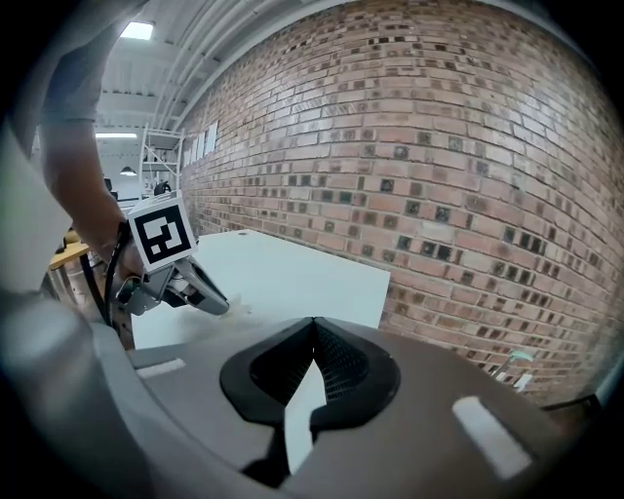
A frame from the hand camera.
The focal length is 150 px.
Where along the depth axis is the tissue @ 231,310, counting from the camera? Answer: 0.234 metres
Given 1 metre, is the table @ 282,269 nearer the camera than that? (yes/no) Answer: Yes
